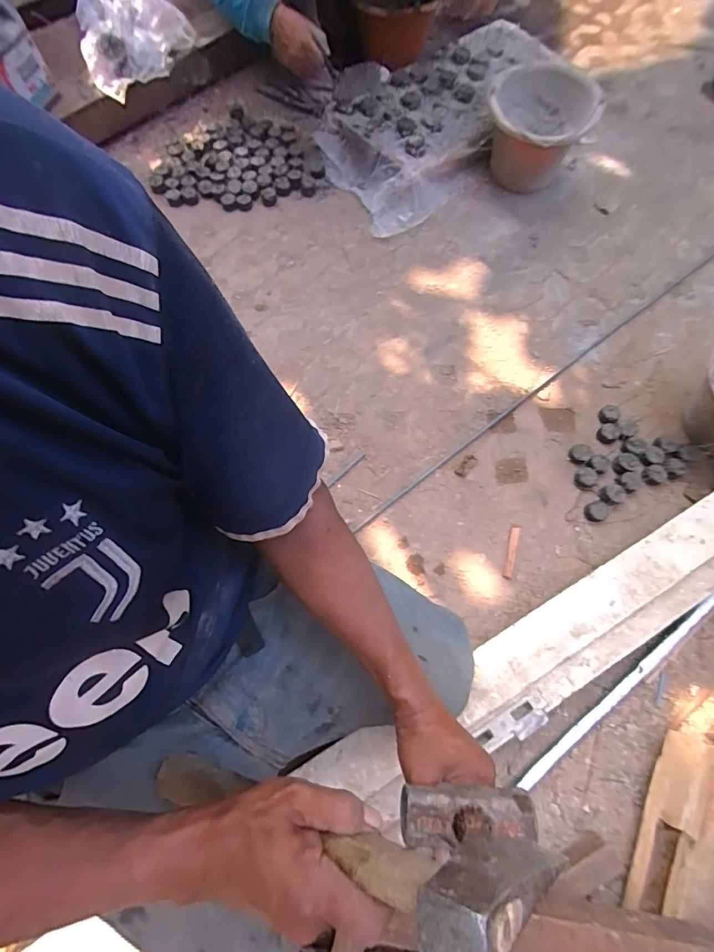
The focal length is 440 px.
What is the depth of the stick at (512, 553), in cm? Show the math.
Edge pixels: (516, 526), (506, 580)
True size ≈ 9.6 cm
Size in pixels = √((516 - 506)² + (580 - 526)²) = 55 px
Depth = focal length · true size / size in pixels = 440 · 9.6 / 55 = 76.8 cm
